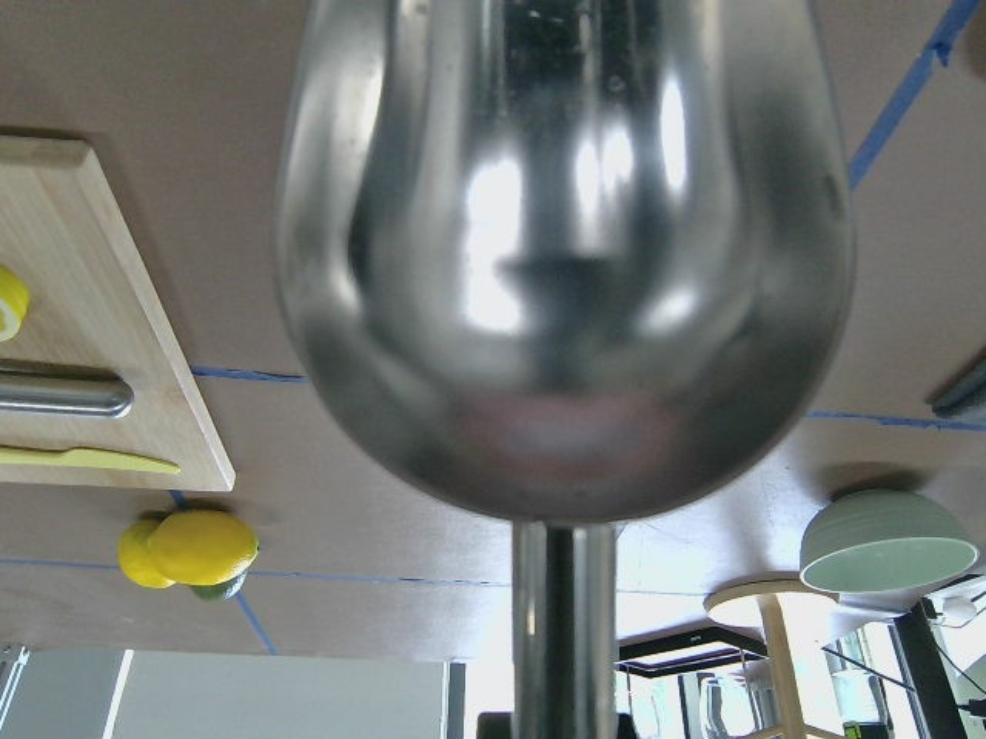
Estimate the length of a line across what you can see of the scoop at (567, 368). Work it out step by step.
Physical span ≈ 7.4 cm
Opposite edges: (307, 368), (823, 368)
Span in pixels = 823 − 307 = 516 px
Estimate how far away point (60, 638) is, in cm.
102.9
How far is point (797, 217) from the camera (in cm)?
9.3
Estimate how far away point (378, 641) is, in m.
1.025
